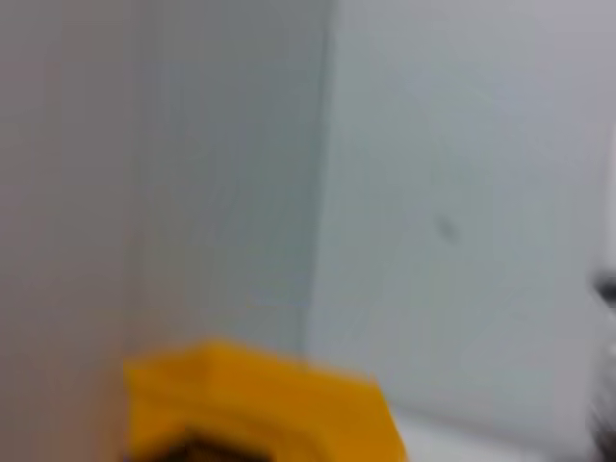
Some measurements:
pixel column 397, row 27 z-depth:
85.3cm.
Distance (pixel column 397, row 27, pixel column 20, row 97):
58.8cm.
pixel column 212, row 305 distance from lens:
67.3cm.
pixel column 453, row 130 depth estimate:
83.2cm.
deeper of pixel column 20, row 97 and pixel column 514, row 232:
Pixel column 514, row 232.
Euclidean pixel column 264, row 321–pixel column 18, row 324:
40.1cm.
pixel column 18, row 324 range from camera:
43.8cm.
pixel column 453, row 130 to pixel column 514, row 232 dist:
16.5cm.
